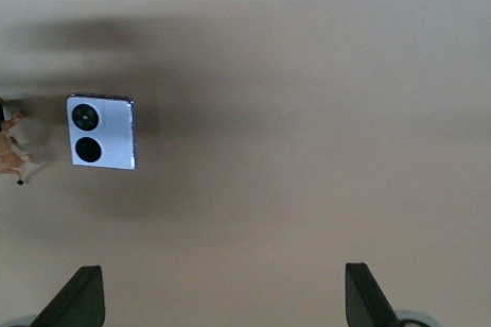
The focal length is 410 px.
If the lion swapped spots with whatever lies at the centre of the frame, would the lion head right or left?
Right.
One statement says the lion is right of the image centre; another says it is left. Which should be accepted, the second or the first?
The second.
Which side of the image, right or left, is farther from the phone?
Right.
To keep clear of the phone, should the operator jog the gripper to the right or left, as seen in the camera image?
Right.
